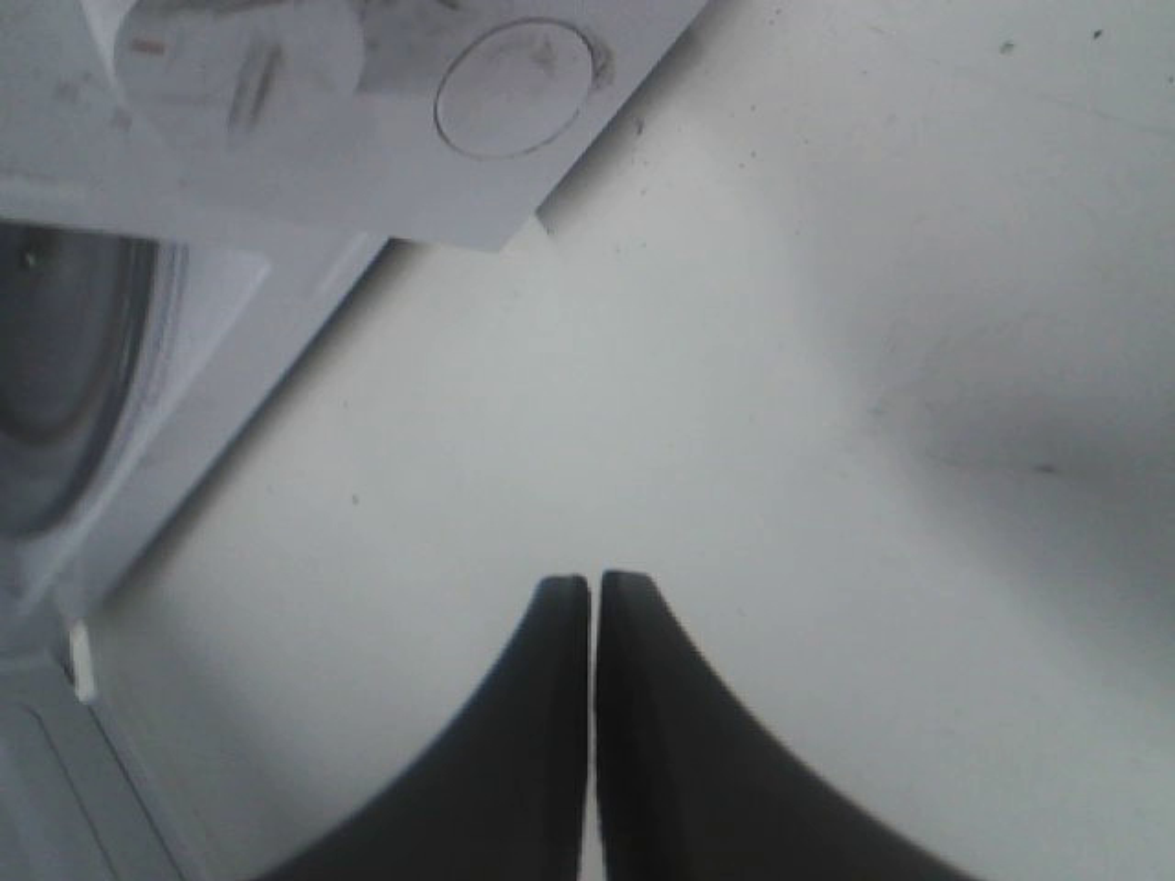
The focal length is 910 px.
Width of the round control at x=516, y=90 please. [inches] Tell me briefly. The breadth of the round control at x=516, y=90 is about 1.4 inches.
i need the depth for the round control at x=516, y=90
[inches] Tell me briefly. The round control at x=516, y=90 has a depth from the camera of 7.4 inches.
